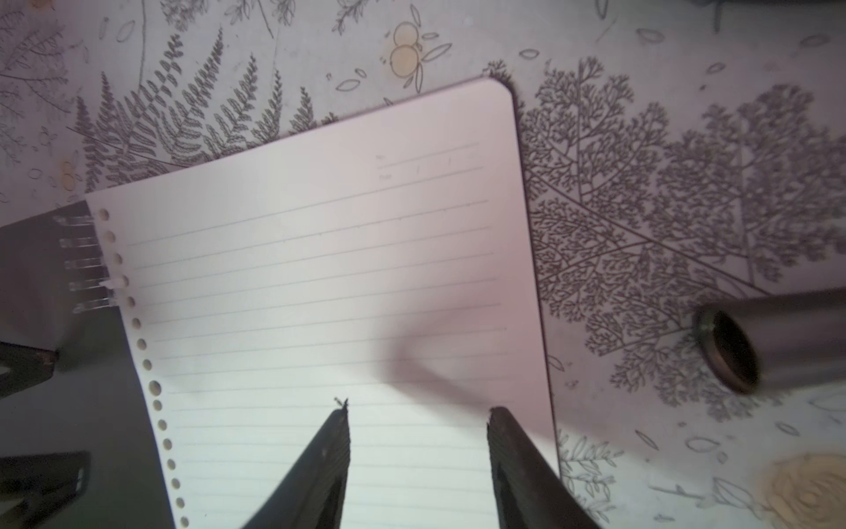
the lined page located at <324, 265> side-to-side offset:
left by 3.7 centimeters
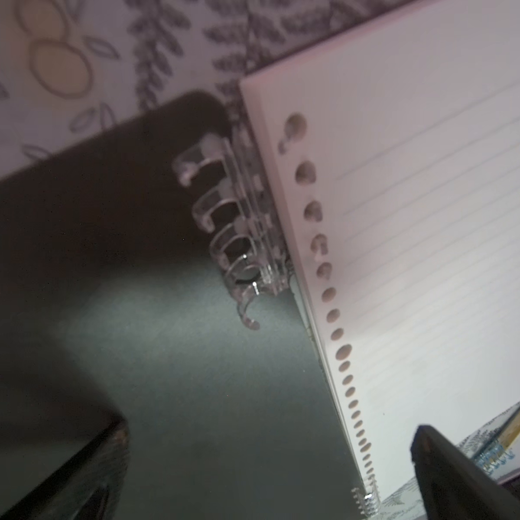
the lined page located at <471, 136> side-to-side offset:
right by 5.6 centimeters
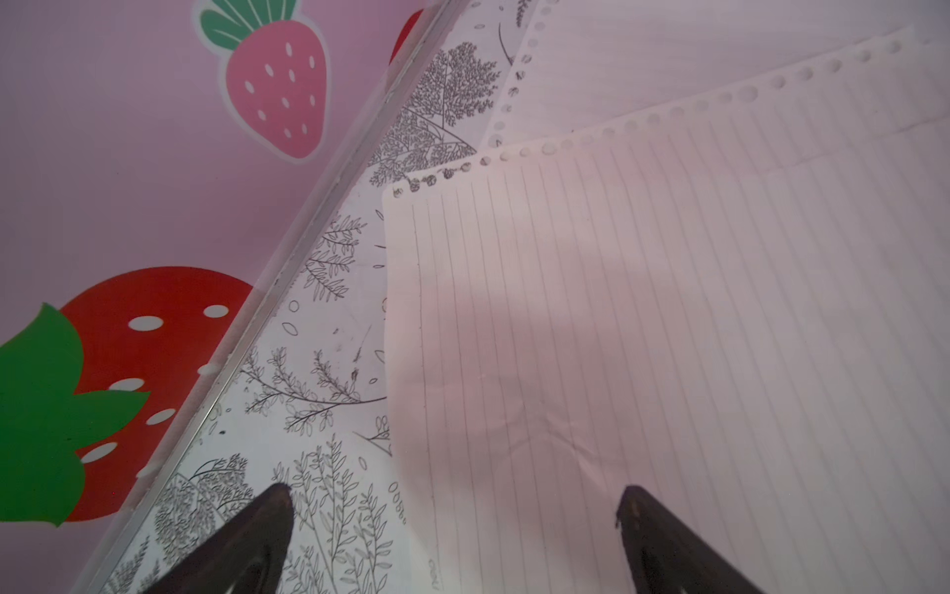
the ruled page located at <668, 316> side-to-side offset:
right by 7.8 centimeters
